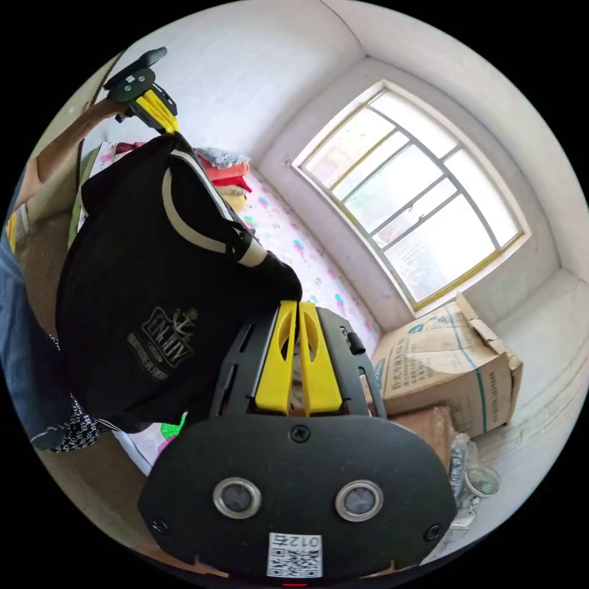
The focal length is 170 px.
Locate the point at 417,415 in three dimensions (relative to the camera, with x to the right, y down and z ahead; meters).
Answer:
(0.805, 0.761, 0.826)

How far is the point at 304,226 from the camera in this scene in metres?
2.47

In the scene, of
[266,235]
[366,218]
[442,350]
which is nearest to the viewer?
[442,350]

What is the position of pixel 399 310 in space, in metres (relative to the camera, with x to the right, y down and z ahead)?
(1.408, 0.131, 2.125)

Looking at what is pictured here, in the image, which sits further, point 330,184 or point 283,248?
point 330,184

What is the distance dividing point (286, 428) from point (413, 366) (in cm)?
147.3

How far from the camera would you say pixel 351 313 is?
2020mm

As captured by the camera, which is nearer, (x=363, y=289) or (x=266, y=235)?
(x=266, y=235)

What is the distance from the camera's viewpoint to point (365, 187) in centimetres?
207.6

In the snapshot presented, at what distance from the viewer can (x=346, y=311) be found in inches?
76.99

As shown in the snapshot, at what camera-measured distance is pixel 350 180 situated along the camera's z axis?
216.1cm

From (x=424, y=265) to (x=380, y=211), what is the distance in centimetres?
98.7

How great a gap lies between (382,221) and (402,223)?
0.28 m

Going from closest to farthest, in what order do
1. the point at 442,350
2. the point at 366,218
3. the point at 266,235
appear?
1. the point at 442,350
2. the point at 266,235
3. the point at 366,218

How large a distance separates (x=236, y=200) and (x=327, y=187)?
5.887 ft

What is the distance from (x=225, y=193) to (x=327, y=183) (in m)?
1.93

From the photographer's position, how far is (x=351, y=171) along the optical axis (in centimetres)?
207.3

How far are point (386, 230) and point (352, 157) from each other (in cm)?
124.9

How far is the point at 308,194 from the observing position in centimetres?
235.3

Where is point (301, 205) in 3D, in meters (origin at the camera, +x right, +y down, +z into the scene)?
(0.076, -1.494, 2.485)

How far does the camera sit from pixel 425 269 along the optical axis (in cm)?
198.0

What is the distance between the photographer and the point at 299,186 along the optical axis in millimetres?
2387
